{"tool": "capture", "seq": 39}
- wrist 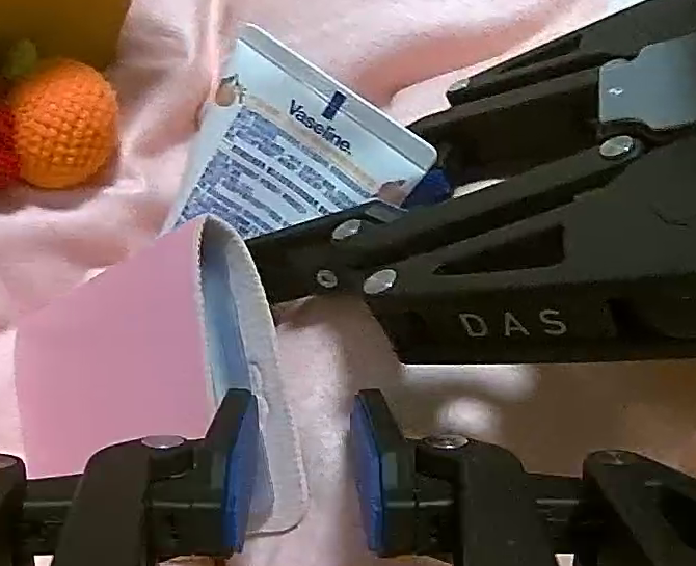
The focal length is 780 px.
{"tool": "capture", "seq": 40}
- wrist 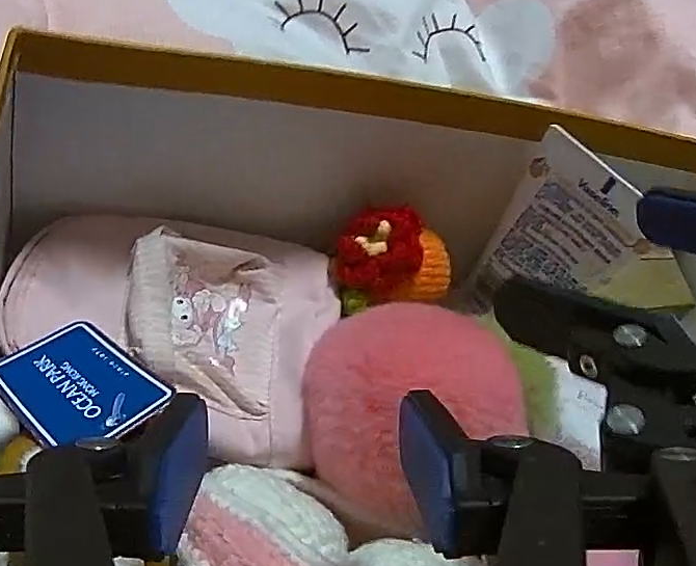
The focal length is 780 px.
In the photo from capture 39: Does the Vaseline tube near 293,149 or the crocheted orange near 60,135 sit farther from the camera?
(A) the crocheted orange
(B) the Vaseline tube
(A) the crocheted orange
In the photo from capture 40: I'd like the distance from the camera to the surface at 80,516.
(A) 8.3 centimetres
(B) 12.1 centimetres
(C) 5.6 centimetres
(A) 8.3 centimetres
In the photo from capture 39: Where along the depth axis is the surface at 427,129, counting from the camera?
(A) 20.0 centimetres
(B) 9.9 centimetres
(A) 20.0 centimetres
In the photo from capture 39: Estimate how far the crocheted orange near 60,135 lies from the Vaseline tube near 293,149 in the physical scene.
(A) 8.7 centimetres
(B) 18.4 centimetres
(A) 8.7 centimetres
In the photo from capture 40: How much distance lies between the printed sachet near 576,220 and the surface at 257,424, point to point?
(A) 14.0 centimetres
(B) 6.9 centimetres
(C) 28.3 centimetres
(A) 14.0 centimetres
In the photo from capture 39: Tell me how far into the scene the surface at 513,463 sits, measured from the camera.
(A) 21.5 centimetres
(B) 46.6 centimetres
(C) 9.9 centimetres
(C) 9.9 centimetres
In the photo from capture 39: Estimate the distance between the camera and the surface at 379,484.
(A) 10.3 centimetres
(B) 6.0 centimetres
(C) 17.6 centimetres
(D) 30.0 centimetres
(A) 10.3 centimetres
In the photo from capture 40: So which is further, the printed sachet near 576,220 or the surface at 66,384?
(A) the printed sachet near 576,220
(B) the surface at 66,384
(A) the printed sachet near 576,220
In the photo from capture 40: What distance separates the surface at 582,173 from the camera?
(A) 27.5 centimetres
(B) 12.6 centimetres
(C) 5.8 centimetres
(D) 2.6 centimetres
(A) 27.5 centimetres
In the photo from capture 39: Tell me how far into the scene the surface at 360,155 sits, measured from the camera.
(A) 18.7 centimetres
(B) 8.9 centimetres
(A) 18.7 centimetres
